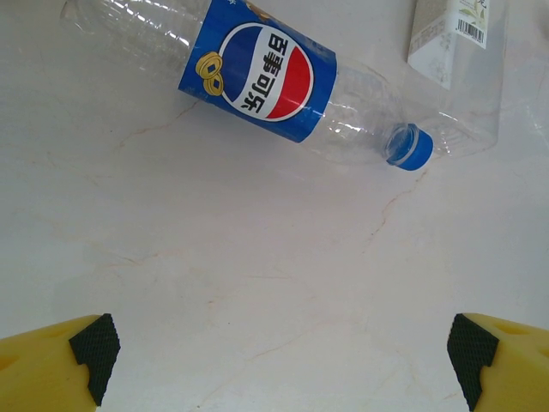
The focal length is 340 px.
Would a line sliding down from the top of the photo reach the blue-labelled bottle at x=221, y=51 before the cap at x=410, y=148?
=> yes
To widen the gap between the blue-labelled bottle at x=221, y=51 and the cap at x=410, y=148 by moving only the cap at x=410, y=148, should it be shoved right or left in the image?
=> right
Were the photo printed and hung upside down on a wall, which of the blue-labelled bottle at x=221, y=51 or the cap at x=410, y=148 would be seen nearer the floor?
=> the blue-labelled bottle
